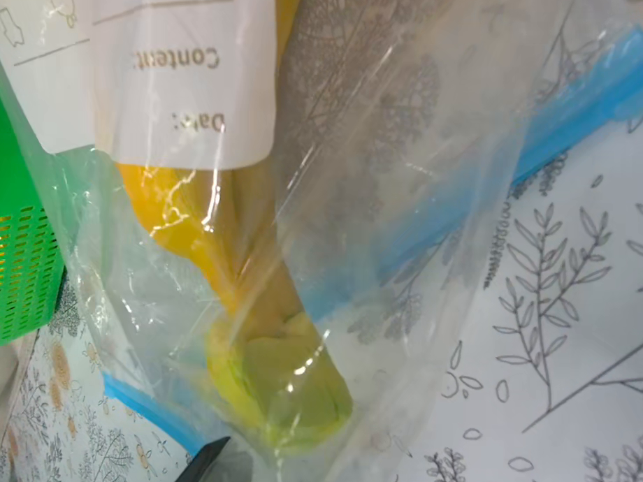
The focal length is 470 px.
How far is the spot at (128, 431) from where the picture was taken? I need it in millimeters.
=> 312 mm
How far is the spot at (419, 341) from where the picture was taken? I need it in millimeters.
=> 155 mm
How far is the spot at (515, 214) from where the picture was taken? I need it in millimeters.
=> 133 mm
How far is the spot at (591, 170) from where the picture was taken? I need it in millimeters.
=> 121 mm
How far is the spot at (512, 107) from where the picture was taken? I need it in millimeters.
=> 131 mm
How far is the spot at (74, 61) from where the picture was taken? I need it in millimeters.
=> 142 mm
